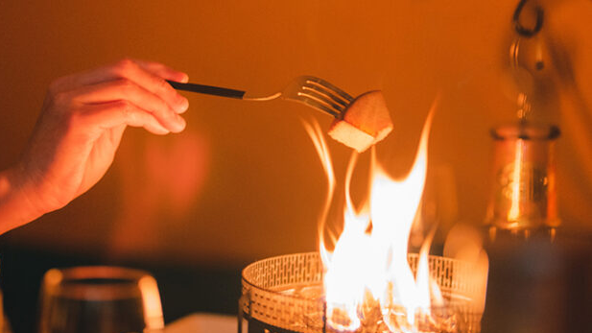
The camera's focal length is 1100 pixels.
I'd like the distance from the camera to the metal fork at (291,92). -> About 89.2 cm.
